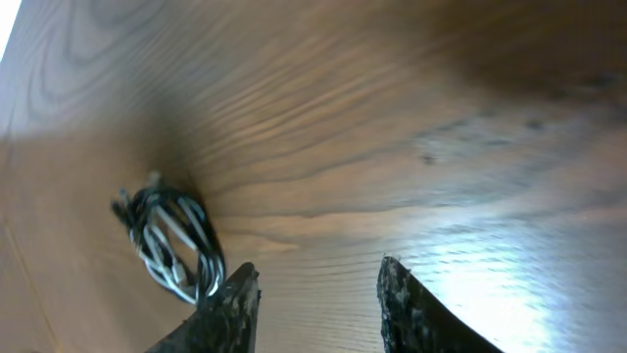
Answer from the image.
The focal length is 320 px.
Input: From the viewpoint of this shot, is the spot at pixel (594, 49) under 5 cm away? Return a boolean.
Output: False
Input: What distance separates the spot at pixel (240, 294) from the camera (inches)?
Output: The camera is 2.8 in from the spot at pixel (240, 294).
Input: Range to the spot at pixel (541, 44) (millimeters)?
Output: Looks like 117 mm.
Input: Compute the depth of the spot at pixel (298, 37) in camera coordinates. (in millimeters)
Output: Looks like 176 mm.
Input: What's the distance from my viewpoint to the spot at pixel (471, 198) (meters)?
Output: The depth is 0.145 m.
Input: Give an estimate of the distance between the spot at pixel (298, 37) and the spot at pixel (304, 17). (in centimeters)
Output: Around 1.1 cm, point to point.
